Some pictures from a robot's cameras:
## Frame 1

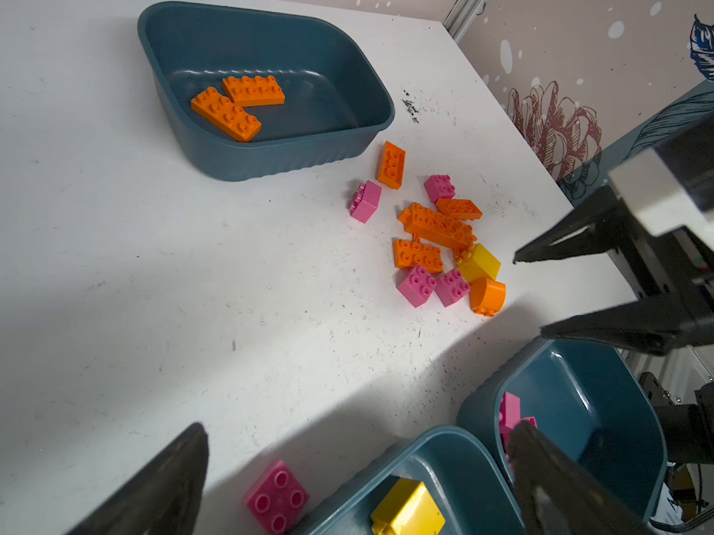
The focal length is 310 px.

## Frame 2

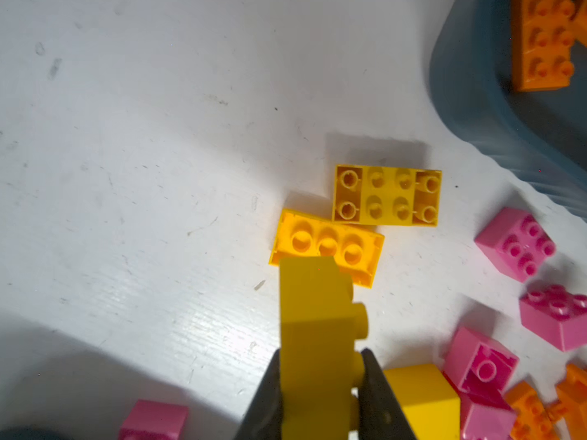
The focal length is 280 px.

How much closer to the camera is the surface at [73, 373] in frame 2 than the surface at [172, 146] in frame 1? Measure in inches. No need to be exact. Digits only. 4
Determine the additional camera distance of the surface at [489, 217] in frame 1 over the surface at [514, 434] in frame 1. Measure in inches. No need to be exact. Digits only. 15
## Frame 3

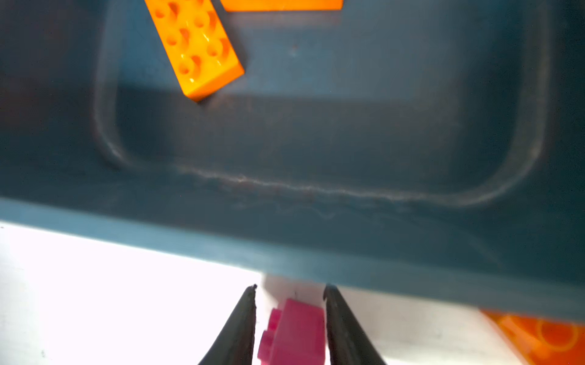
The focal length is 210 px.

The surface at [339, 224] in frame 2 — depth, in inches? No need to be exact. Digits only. 6
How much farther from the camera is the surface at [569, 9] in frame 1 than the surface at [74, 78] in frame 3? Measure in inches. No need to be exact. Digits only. 18
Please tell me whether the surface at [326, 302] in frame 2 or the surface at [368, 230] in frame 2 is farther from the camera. surface at [368, 230] in frame 2
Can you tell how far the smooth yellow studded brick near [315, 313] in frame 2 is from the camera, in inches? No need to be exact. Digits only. 3
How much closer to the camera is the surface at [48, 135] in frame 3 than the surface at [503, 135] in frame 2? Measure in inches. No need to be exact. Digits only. 1
